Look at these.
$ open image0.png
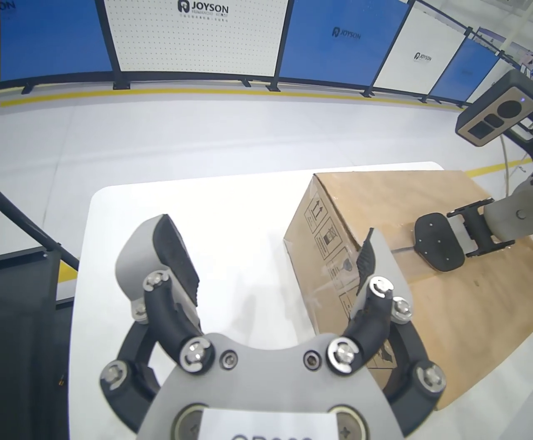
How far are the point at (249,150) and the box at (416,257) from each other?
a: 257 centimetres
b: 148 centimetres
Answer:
b
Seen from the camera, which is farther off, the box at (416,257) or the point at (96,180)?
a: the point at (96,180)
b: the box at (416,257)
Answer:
a
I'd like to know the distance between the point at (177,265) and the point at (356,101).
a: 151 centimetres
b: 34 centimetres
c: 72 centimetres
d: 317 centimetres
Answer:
d
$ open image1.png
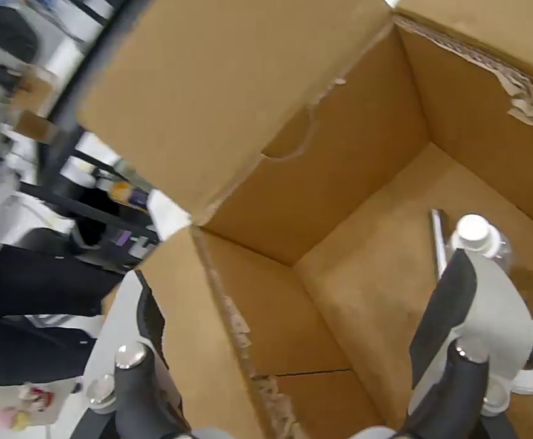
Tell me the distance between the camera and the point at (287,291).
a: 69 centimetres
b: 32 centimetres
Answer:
b
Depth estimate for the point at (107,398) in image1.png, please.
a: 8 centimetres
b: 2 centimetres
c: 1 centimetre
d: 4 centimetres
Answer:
a
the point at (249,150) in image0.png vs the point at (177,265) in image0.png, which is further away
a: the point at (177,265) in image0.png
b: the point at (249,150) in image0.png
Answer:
b
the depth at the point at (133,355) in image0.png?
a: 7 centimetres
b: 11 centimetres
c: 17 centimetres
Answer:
a
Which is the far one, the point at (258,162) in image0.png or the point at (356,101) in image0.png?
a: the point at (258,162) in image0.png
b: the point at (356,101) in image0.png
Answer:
b
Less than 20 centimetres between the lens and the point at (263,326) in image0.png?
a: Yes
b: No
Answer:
b
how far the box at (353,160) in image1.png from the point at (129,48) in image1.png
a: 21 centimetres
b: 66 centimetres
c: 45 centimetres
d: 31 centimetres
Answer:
a
